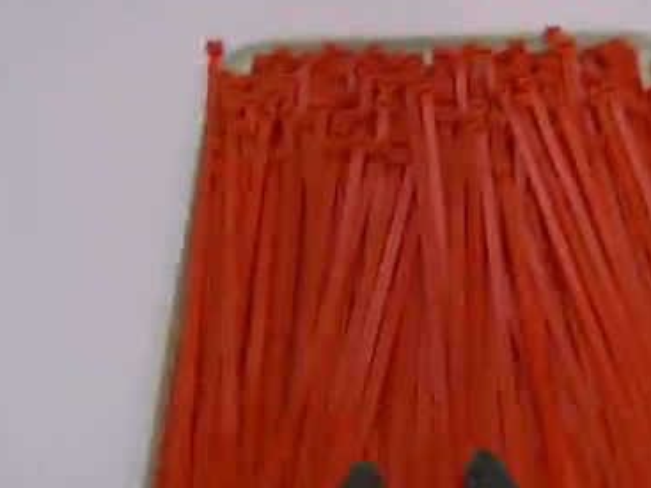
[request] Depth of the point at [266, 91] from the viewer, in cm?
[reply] About 37.2 centimeters from the camera.
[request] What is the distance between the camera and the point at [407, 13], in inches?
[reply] Roughly 16.7 inches from the viewpoint.
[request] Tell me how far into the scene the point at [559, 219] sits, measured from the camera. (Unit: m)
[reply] Roughly 0.303 meters from the viewpoint.
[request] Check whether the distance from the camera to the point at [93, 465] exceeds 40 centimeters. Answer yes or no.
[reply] No
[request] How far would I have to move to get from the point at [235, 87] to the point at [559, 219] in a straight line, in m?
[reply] approx 0.184 meters
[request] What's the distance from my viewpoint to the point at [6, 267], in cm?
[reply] Maybe 32.6 centimeters.
